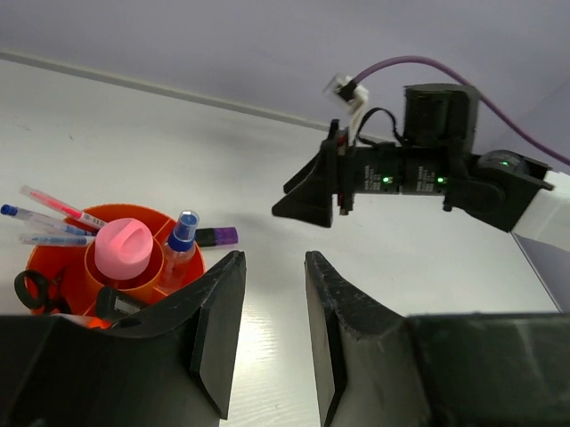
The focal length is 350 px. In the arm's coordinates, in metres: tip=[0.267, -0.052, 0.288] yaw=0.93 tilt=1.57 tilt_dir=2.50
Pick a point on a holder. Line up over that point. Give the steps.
Holder: at (72, 264)
Going straight down, the gripper lands at: (172, 395)
Gap right in the picture ≈ -0.118 m
Gap up in the picture ≈ 0.085 m
Picture right, in the arm's axes = (cos(yaw), sin(yaw)) = (cos(0.93), sin(0.93)) = (0.598, 0.802)
Picture up, in the arm's axes = (-sin(yaw), cos(yaw)) = (-0.802, 0.598)
Move = gap right * picture right + gap up * picture up = -0.118 * (0.598, 0.802) + 0.085 * (-0.802, 0.598) = (-0.139, -0.044) m
Target = tip + move = (0.267, -0.052) + (-0.139, -0.044) = (0.128, -0.096) m
Distance to move = sqrt((-0.139)^2 + (-0.044)^2) = 0.146 m
Lined up already (within 0.02 m)? 0.146 >= 0.02, so no
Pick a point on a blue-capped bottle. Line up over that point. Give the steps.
Blue-capped bottle: at (179, 249)
Going straight down, the gripper lands at: (172, 395)
Gap right in the picture ≈ -0.031 m, after correcting for the viewing angle (in raw pixels, the point is right of the landing spot)
Gap up in the picture ≈ 0.099 m
Picture right, in the arm's axes = (cos(yaw), sin(yaw)) = (cos(0.93), sin(0.93)) = (0.598, 0.802)
Picture up, in the arm's axes = (-sin(yaw), cos(yaw)) = (-0.802, 0.598)
Move = gap right * picture right + gap up * picture up = -0.031 * (0.598, 0.802) + 0.099 * (-0.802, 0.598) = (-0.098, 0.034) m
Target = tip + move = (0.267, -0.052) + (-0.098, 0.034) = (0.169, -0.018) m
Distance to move = sqrt((-0.098)^2 + 0.034^2) = 0.104 m
Lined up already (within 0.02 m)? 0.104 >= 0.02, so no
